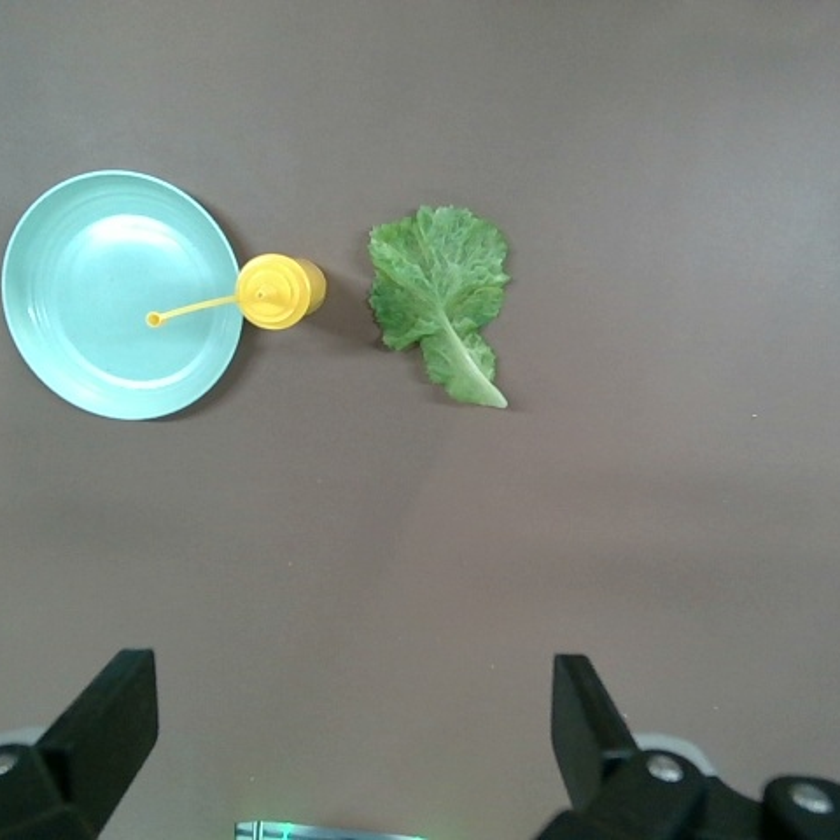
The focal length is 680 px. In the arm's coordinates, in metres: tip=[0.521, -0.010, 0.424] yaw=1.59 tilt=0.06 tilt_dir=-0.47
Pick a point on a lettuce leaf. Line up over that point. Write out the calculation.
Lettuce leaf: at (438, 289)
Spot straight below the gripper: (402, 407)
Offset right in the image ≈ 0.031 m
Offset up in the image ≈ 0.098 m
Image right, in the arm's axes = (cos(yaw), sin(yaw)) = (cos(1.59), sin(1.59)) = (-0.019, 1.000)
Image up, in the arm's axes = (-sin(yaw), cos(yaw)) = (-1.000, -0.019)
Move = offset right * image right + offset up * image up = 0.031 * (-0.019, 1.000) + 0.098 * (-1.000, -0.019) = (-0.099, 0.029) m
Target = tip + move = (0.521, -0.010) + (-0.099, 0.029) = (0.422, 0.019) m
Distance to move = sqrt((-0.099)^2 + 0.029^2) = 0.103 m
Already lined up (within 0.02 m)? 0.103 >= 0.02, so no
